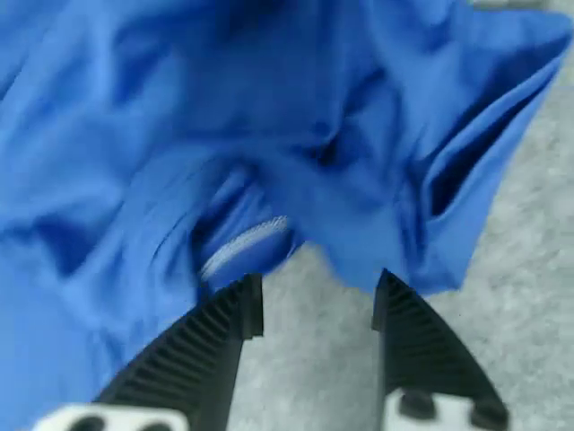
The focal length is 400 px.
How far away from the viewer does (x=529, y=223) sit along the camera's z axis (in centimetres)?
18.9

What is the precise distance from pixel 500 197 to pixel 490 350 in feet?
0.25

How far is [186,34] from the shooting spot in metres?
0.18

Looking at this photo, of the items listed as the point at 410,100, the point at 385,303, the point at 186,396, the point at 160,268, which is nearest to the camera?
the point at 186,396

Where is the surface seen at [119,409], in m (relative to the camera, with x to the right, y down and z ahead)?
(-0.030, 0.035, 0.075)

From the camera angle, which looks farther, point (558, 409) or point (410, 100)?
point (558, 409)

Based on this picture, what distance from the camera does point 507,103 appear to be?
0.563 feet

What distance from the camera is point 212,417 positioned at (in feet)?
0.28

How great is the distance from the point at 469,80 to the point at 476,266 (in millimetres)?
85

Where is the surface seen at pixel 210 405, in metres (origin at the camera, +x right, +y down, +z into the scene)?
(-0.016, 0.039, 0.085)

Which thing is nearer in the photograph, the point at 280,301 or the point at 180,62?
the point at 180,62

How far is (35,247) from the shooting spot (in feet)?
0.67

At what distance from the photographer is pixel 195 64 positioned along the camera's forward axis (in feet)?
0.59

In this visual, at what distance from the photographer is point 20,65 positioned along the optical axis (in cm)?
18.7

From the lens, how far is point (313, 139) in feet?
0.60

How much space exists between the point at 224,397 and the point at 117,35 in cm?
15.7

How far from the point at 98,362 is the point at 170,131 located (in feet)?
0.43

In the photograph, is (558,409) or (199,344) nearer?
(199,344)

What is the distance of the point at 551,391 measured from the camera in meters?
0.20

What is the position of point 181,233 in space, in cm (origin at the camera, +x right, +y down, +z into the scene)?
(-4.9, 0.8, 19.2)

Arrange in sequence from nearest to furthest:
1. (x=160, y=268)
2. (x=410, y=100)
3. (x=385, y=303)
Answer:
(x=385, y=303), (x=410, y=100), (x=160, y=268)

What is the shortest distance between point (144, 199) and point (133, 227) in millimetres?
15

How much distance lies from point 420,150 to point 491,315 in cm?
9.0
